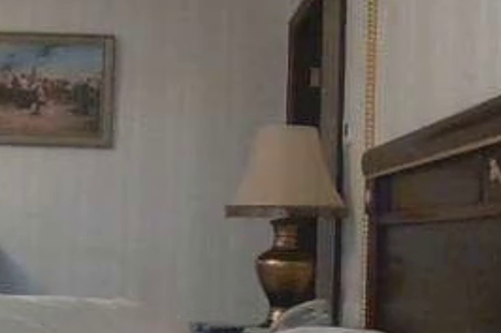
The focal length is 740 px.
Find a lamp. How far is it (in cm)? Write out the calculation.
Pixel: (283, 187)
Edge pixels: (258, 132), (312, 283)
Size in pixels = √((312 - 258)² + (283 - 132)²) = 160 px
Physical size ≈ 56.2 cm
Distance from the camera = focal length × physical size / size in pixels = 740 × 56.2 / 160 = 259.9 cm
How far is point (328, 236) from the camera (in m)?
2.799
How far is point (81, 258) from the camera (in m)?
3.830
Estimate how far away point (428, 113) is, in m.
1.850
